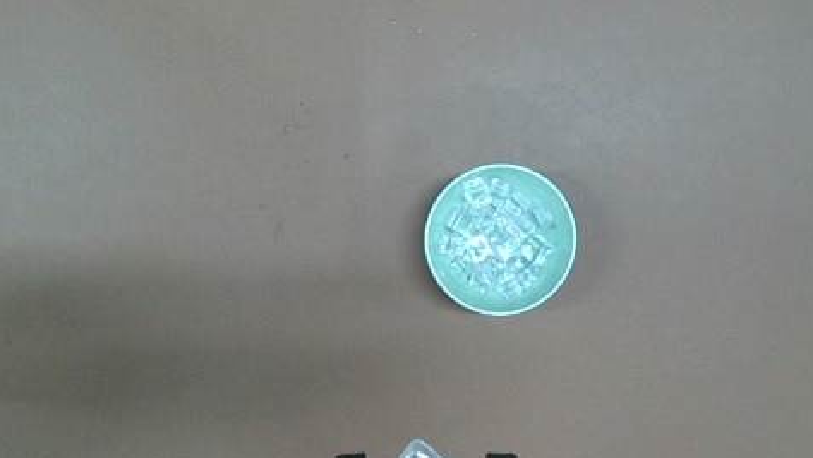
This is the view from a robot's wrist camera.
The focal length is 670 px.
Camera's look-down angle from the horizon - 84°
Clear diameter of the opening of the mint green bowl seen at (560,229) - 0.127 meters
